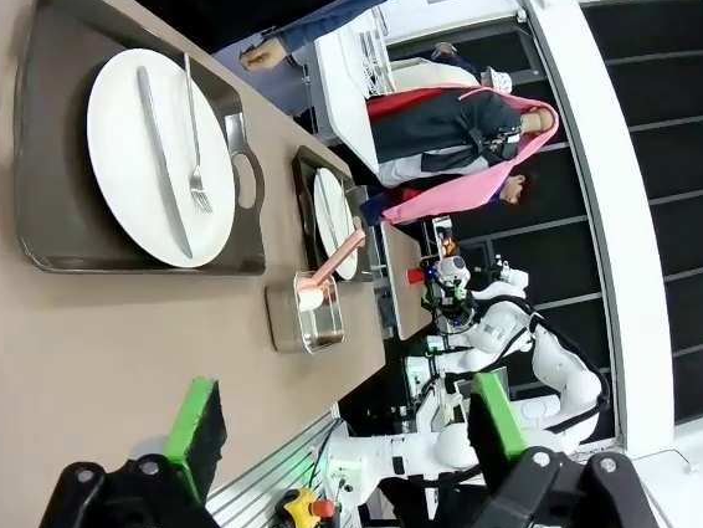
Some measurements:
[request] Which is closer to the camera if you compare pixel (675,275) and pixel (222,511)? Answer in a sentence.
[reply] It's pixel (222,511).
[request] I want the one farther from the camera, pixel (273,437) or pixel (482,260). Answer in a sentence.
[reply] The more distant is pixel (482,260).
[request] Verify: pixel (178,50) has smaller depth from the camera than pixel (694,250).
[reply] yes
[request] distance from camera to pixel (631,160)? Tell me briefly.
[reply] Depth: 4.12 meters.
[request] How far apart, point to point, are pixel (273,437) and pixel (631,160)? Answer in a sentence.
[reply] It comes to 4.89 meters.
